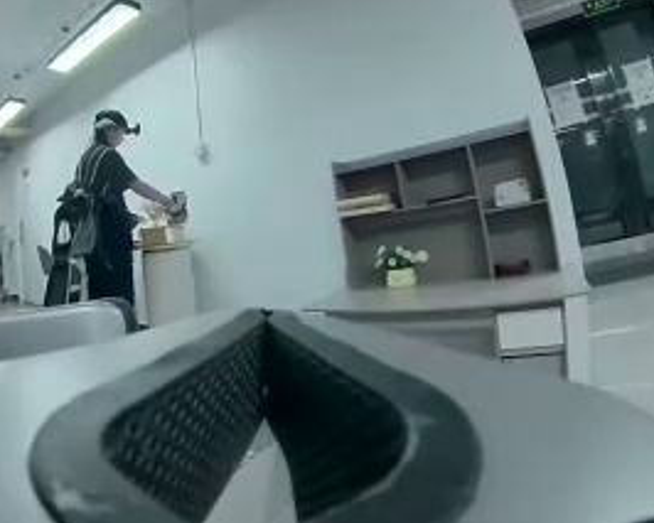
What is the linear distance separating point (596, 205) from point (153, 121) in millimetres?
4447

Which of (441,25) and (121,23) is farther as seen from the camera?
(121,23)

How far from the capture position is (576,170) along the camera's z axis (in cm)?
370.4

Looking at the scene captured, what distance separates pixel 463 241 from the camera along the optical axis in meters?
1.672

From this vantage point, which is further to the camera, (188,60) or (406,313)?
(188,60)

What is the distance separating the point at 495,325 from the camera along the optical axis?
1.269m

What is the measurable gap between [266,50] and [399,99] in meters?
0.926

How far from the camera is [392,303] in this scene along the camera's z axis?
4.890 feet

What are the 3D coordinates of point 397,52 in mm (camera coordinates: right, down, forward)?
(380, -1007, 1645)

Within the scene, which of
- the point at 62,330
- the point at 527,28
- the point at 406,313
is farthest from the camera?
the point at 527,28

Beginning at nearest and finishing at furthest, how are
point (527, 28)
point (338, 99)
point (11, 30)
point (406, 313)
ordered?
point (406, 313) → point (338, 99) → point (11, 30) → point (527, 28)

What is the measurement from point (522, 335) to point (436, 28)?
1375 mm

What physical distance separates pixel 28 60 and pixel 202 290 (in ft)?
9.532

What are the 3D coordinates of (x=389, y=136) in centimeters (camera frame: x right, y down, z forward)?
(32.0, -59.7, 175.7)

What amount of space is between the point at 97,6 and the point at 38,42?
2.829 ft

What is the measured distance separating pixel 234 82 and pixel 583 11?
11.750ft

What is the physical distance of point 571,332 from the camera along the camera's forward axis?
1.171 m

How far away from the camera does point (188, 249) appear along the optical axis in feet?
7.121

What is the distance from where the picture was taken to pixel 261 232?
7.238ft

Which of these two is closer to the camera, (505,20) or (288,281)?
(505,20)

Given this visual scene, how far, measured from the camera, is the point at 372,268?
6.140ft

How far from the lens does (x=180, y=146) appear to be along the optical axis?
2.440 metres

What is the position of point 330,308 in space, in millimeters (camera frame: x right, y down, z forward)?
(15, 186, 1536)
